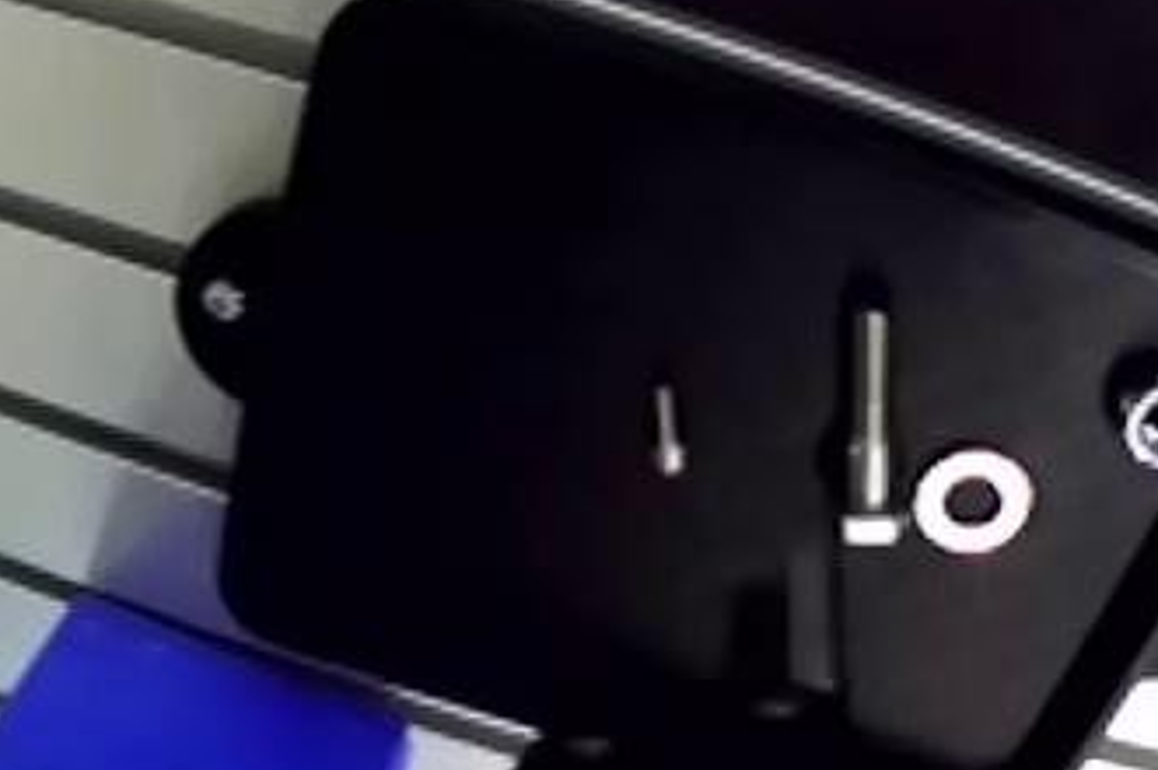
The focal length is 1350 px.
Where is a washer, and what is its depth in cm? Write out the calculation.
Position in the image: (974, 467)
Edges: (914, 502), (1033, 502)
Size in the image = 1033 - 914 = 119 px
True size ~ 2.5 cm
Distance = focal length * true size / size in the image = 1350 * 2.5 / 119 = 28.4 cm
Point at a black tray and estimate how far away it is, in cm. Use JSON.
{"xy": [592, 218], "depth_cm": 25.3}
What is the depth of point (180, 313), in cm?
25.8
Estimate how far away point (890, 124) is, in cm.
24.3
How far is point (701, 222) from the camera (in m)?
0.253
